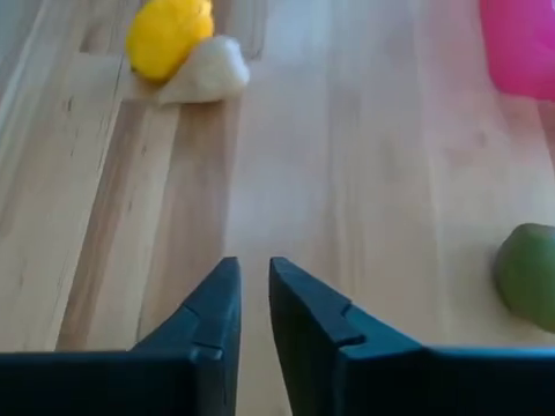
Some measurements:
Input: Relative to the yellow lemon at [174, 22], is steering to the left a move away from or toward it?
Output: toward
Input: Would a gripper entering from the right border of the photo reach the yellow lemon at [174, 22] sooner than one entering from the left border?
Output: no
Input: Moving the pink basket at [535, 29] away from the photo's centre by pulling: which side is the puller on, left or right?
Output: right
